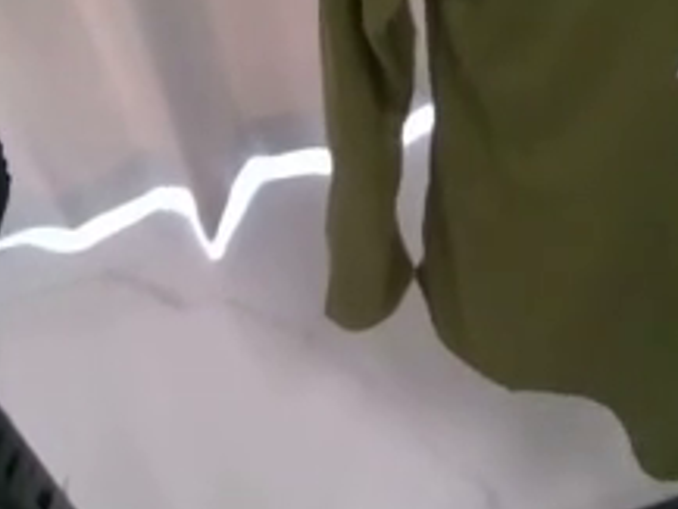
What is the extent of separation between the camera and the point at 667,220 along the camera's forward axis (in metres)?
0.501

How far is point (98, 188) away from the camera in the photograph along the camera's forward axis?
1355 mm

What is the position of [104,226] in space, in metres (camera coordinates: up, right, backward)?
(0.038, -0.323, -1.390)

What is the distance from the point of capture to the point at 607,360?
2.032 ft

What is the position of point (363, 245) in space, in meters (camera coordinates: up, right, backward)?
(0.006, 0.016, -0.684)

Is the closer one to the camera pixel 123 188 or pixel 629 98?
pixel 629 98

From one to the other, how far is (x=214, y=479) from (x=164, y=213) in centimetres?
39.1

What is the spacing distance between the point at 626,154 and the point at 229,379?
84.2cm

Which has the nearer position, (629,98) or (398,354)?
(629,98)

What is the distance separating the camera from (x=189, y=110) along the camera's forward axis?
1.248m

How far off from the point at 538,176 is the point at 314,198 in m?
0.871

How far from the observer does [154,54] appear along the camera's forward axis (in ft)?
3.809

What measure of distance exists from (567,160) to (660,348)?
0.444 feet

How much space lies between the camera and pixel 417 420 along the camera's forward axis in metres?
1.207

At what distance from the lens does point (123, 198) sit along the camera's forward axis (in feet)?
4.539

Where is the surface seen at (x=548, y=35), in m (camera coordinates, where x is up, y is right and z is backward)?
(0.101, 0.096, -0.466)

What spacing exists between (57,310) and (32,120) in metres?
0.263

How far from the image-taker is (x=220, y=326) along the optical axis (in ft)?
4.262

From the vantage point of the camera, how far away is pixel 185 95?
1.231 meters

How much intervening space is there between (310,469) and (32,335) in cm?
41.2
